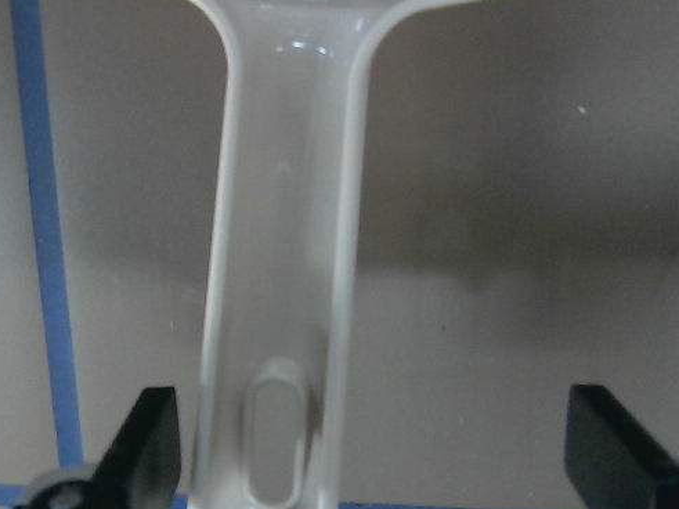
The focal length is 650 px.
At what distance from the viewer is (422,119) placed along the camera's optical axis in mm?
205

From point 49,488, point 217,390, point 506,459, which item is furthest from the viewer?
point 506,459

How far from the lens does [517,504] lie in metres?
0.234

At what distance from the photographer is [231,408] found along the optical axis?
0.182m

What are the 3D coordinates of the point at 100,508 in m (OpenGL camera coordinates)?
(-0.036, -0.038, -0.095)

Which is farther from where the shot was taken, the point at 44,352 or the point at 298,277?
the point at 44,352

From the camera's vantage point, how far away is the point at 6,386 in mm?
235

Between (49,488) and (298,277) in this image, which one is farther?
(298,277)

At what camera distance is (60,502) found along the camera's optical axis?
0.095 m

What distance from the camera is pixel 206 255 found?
21.9cm

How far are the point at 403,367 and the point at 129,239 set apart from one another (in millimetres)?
104

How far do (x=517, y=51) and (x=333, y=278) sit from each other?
0.295 ft

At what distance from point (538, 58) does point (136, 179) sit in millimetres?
134

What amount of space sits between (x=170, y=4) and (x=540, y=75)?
0.383ft

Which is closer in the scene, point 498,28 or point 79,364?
point 498,28

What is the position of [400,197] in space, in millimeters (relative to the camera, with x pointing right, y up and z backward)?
(20, 19, -211)

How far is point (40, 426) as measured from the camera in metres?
0.238

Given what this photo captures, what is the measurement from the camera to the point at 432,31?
19.9 centimetres

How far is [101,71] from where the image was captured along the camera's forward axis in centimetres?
20.7

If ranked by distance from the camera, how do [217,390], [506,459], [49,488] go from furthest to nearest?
[506,459] → [217,390] → [49,488]

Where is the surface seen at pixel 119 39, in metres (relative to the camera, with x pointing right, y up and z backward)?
(-0.070, 0.069, -0.204)

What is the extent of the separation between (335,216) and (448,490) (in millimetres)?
114

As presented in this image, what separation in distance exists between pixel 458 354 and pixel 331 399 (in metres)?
0.058
